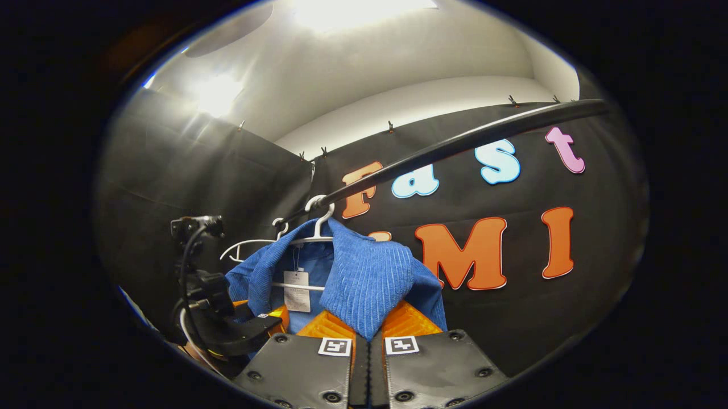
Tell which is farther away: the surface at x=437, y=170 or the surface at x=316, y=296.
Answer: I'd go with the surface at x=437, y=170.
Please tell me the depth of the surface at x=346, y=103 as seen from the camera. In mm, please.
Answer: I'd estimate 1725 millimetres.
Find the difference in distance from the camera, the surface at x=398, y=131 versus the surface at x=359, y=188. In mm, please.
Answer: It's 713 millimetres deeper.
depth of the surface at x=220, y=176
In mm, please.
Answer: That's 785 millimetres.
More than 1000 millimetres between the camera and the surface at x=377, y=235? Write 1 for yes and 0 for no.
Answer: 0
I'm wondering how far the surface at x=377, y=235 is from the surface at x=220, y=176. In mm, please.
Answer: ~956 millimetres
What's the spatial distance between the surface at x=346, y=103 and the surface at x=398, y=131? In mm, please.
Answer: That's roughly 1197 millimetres.
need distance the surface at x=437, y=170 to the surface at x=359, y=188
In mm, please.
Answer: About 600 millimetres.
